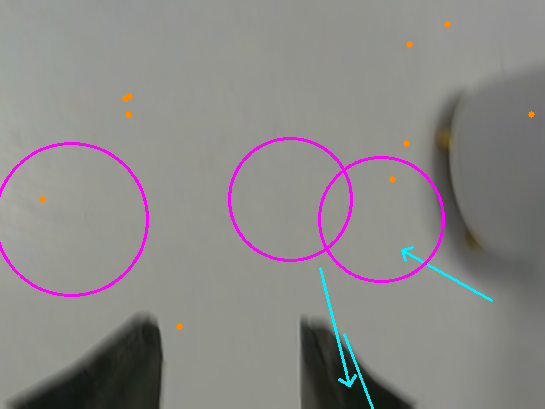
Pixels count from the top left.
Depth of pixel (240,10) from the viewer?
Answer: ~16.0in
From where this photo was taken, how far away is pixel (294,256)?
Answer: ~16.4in
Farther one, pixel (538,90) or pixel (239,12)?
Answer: pixel (538,90)
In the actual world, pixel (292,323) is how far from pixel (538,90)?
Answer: ~9.6in
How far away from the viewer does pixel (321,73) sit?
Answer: ~17.9in
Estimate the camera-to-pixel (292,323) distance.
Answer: ~16.1in
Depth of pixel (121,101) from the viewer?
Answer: ~13.4in
